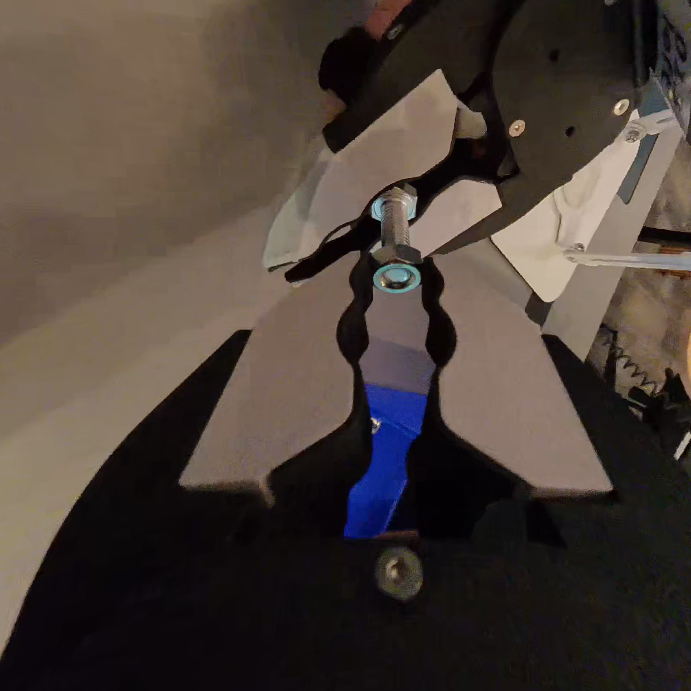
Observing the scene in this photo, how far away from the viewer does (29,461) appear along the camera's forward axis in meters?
0.212

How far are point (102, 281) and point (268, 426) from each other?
159 millimetres

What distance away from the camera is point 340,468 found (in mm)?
74

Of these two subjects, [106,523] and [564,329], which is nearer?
[106,523]

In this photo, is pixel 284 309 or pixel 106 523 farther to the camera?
pixel 284 309

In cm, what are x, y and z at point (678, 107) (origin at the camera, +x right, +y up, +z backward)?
(10.0, 7.1, -10.1)

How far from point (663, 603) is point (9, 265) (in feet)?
0.736

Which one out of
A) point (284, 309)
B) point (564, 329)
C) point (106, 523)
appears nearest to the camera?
point (106, 523)

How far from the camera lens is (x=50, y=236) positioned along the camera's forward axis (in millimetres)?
180

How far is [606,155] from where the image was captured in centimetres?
35.1

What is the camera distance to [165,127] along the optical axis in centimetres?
18.1

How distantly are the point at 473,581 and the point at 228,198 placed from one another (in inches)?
7.93

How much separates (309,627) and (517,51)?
0.455 ft

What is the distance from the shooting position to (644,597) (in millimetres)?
50

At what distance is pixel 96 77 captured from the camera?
16.4 centimetres

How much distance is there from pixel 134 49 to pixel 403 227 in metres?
0.139

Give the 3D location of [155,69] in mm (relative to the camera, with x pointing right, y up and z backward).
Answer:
(-80, 120, -171)

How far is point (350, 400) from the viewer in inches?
3.09

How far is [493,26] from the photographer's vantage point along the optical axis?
100 mm

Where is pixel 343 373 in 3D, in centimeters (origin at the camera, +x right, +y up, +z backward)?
(0.0, -0.5, -8.3)

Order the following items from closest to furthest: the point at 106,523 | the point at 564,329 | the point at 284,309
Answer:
the point at 106,523 < the point at 284,309 < the point at 564,329
